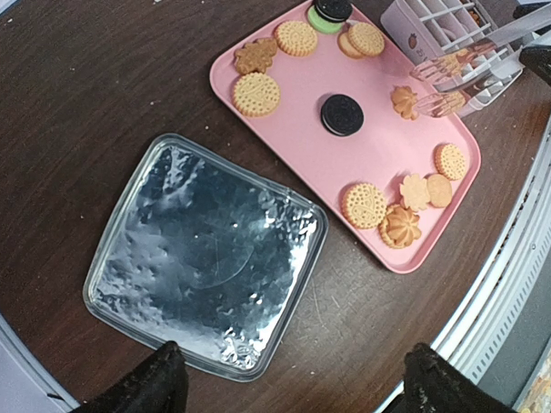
(1) vertical distance from gripper axis to the tan cookie at [257, 92] (gripper frame), in cm? Round it. Answer in a sentence.
Solution: Nudge it 7cm up.
(2) How far ahead along the tool axis is the tan cookie at [257, 92] from the TCP, in cm? Round it. Tell me briefly.
Solution: 24cm from the fingertips.
(3) Looking at the image, is the tan cookie at [257, 92] situated on the gripper's left or right? Tell me briefly.
Solution: Confirmed: left.
(4) Tell me the up/down offset of the pink tray at [392, 146] relative to the end effector's line of sight in the wrist image. In cm, please. Round it. Tell me briefly.
Solution: 1cm up in the tool frame.
(5) How far does the square foil tray at [208, 249] sit from the gripper fingertips, in cm? Round it. Tell me briefly.
Solution: Around 19cm, I'd say.
(6) How far should the end effector advance along its axis to be level with the pink tray at [392, 146], in cm? Round it. Tell me briefly.
Solution: Approximately 27cm.
